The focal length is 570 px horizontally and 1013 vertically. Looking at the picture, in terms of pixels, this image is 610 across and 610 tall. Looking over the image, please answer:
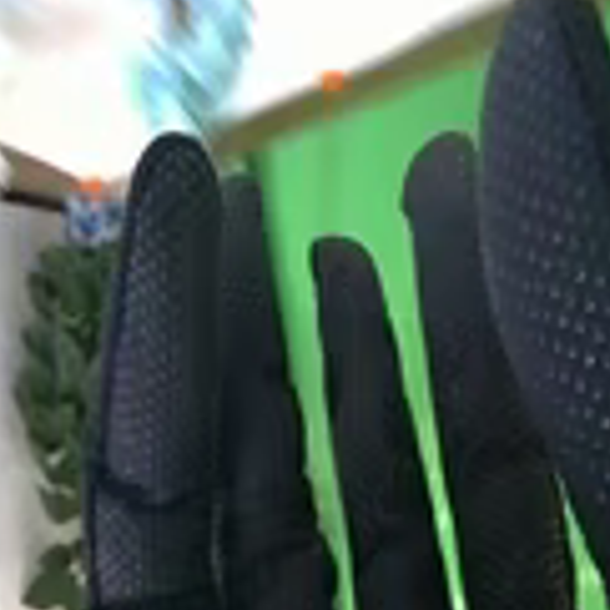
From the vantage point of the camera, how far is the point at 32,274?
2.802 m

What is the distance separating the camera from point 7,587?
8.498ft

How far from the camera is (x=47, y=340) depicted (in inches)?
109.42

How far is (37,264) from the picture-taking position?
280.3 cm

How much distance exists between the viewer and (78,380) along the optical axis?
8.991 feet
